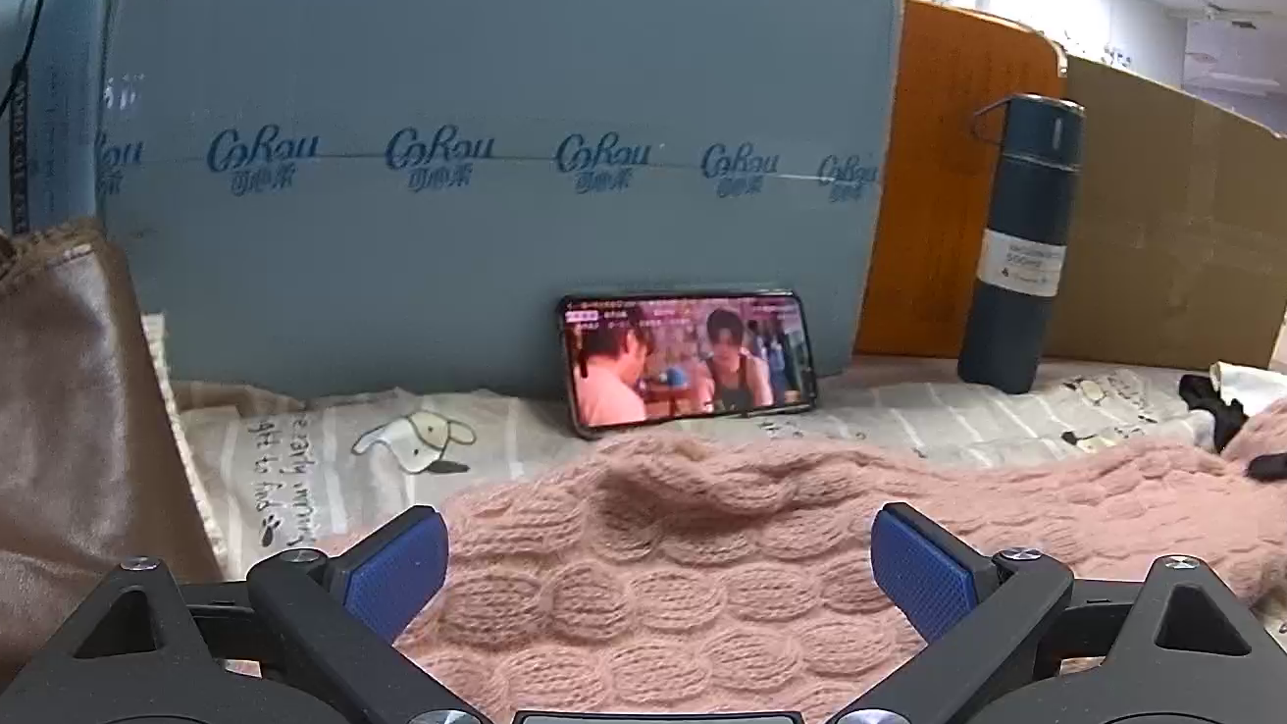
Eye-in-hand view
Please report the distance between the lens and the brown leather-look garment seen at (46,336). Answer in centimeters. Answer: around 18.9 cm
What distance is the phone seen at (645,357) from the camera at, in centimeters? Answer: around 39.8 cm
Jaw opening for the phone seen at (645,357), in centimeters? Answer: around 7.0 cm
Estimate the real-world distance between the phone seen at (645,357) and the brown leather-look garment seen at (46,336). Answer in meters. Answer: around 0.294 m
